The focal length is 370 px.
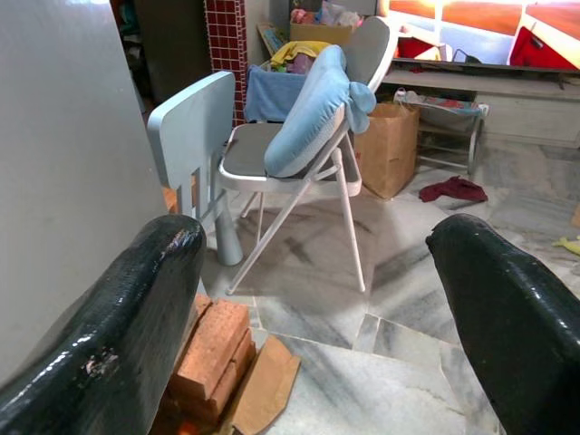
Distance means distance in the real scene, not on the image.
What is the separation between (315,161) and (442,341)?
1.922 ft

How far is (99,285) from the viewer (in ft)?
0.210

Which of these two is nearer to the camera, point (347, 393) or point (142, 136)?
point (142, 136)

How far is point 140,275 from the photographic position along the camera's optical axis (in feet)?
0.219

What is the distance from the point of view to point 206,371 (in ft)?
2.359

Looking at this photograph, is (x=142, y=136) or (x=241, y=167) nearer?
(x=142, y=136)

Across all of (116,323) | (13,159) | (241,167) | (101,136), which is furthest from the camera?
(241,167)

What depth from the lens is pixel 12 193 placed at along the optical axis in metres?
0.340

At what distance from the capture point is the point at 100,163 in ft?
1.478

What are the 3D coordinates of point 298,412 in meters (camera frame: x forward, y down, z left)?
(0.828, 0.451, -0.019)

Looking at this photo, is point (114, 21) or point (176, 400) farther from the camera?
point (176, 400)

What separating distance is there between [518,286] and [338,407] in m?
0.881

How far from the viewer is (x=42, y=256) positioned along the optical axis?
37.8 centimetres

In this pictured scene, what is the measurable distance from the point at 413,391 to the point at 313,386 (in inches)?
9.35

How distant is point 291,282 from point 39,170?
859 millimetres

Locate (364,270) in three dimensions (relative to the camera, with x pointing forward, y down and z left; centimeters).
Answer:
(118.4, 18.4, -24.0)

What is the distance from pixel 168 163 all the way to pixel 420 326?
2.548 ft

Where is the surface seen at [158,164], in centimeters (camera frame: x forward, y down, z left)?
(70.6, -9.4, 25.4)

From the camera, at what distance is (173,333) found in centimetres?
8.2

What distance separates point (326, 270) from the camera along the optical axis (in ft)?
3.896

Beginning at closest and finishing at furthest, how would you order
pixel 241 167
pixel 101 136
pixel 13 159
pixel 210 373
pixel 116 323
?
1. pixel 116 323
2. pixel 13 159
3. pixel 101 136
4. pixel 210 373
5. pixel 241 167

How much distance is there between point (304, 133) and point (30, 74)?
0.522m

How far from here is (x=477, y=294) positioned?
0.081 meters
